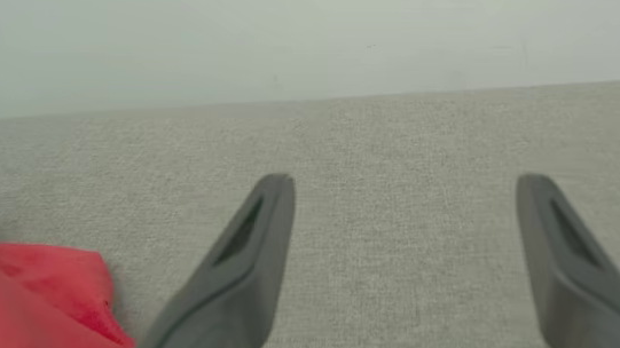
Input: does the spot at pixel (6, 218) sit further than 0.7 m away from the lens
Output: No.
